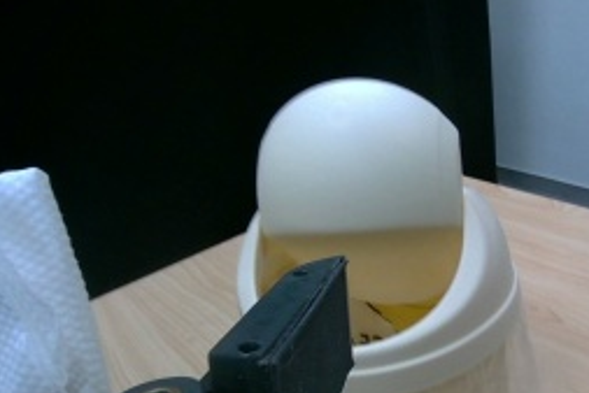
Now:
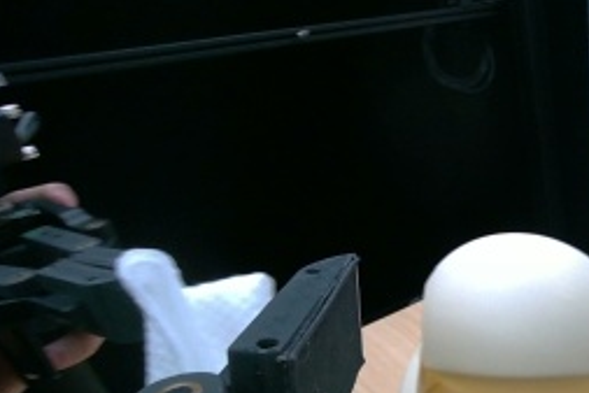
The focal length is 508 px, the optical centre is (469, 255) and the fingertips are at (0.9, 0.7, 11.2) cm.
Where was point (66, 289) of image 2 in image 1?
out of view
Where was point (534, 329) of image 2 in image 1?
[373, 178]
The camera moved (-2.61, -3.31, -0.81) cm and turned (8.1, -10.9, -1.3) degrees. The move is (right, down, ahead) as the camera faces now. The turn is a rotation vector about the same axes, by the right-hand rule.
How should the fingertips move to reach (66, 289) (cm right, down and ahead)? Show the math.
Same point in image 1: out of view, so can't triangulate
Estimated depth ≈ 16.5 cm
Right of the camera = (x - centre x) · depth / focal length = (66 - 469) · 16.5 / 508 = -13.1 cm
Down from the camera = (y - centre y) · depth / focal length = (289 - 255) · 16.5 / 508 = 1.1 cm
From the fingertips = (right, down, depth) - fingertips = (-13.1, 1.1, 16.5) - (0.9, 0.7, 11.2) = (-14.0, 0.4, 5.3) cm
If I closed now, would that point be between the fingertips? no
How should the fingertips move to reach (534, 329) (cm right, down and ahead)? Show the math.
Same point in image 1: (373, 178)
Lens distortion: small
Without the rotation = (373, 178) rotated by (-8.1, 10.9, 1.3) degrees = (472, 250)
Disparity in y = 250 - 329 = -79 px
Pixels from centre = 250 - 255 = -5 px
Depth = (focal length · move down - pixels from centre · move ahead) / disparity = (508 · (-3.31) - (-5) · (-0.81)) / (-79) = (-1681.48 - 4.05) / (-79) = -1685.53 / (-79) = 21.3 cm
Right of the camera = (x - centre x) · depth / focal length = (534 - 469) · 21.3 / 508 = 2.7 cm
Down from the camera = (y - centre y) · depth / focal length = (329 - 255) · 21.3 / 508 = 3.1 cm
From the fingertips = (right, down, depth) - fingertips = (2.7, 3.1, 21.3) - (0.9, 0.7, 11.2) = (1.8, 2.4, 10.1) cm
If I closed now, would that point be between the fingertips? no
